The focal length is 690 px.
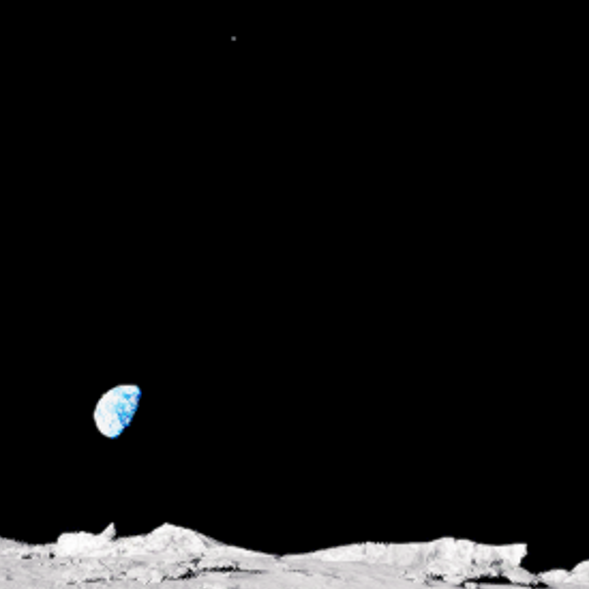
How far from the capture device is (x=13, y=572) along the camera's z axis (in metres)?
29.6

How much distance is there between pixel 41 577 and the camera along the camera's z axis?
28.3m

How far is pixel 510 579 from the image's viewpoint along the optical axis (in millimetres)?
27586

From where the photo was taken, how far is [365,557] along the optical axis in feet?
116

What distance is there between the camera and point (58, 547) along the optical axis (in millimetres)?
38551

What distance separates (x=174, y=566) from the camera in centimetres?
2784

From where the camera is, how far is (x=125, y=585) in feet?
85.2

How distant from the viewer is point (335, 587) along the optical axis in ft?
84.7

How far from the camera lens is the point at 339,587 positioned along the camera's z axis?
84.7ft
